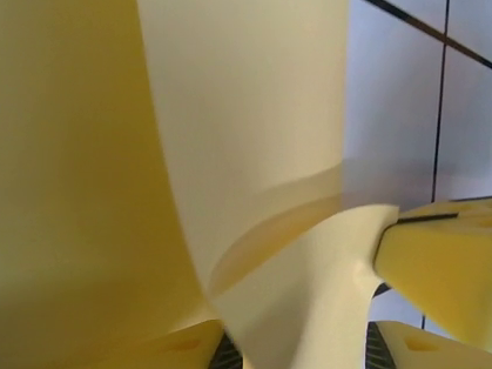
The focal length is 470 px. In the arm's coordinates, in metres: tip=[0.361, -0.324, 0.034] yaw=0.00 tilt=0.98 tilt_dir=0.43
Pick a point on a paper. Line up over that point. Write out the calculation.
Paper: at (241, 64)
Where the gripper would land: (222, 312)
Offset right in the picture ≈ 0.006 m
Offset up in the picture ≈ 0.057 m
Picture right, in the arm's axes = (cos(yaw), sin(yaw)) = (cos(0.00), sin(0.00)) = (1.000, 0.000)
Picture up, in the arm's axes = (-sin(yaw), cos(yaw)) = (0.000, 1.000)
Move = offset right × picture right + offset up × picture up = 0.006 × (1.000, 0.000) + 0.057 × (0.000, 1.000) = (0.006, 0.057) m
Target = tip + move = (0.361, -0.324) + (0.006, 0.057) = (0.367, -0.267) m
Length of the move = √(0.006² + 0.057²) = 0.057 m
Lined up before the move (within 0.02 m)? 0.057 ≥ 0.02, so no
